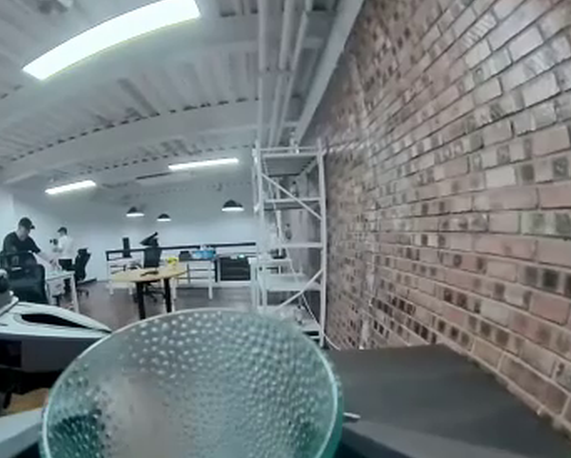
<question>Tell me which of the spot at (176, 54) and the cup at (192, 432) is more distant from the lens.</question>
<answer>spot at (176, 54)</answer>
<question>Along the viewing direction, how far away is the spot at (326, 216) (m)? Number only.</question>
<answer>2.44</answer>
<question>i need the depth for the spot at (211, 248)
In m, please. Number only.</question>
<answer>4.38</answer>
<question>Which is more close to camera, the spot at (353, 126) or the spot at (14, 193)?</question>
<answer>spot at (353, 126)</answer>
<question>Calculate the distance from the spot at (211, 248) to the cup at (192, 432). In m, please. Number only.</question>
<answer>4.48</answer>
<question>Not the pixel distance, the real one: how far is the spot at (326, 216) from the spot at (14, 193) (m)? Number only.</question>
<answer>6.06</answer>
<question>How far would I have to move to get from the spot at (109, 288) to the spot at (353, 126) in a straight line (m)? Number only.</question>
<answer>5.40</answer>
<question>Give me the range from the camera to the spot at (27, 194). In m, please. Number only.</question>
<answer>3.43</answer>
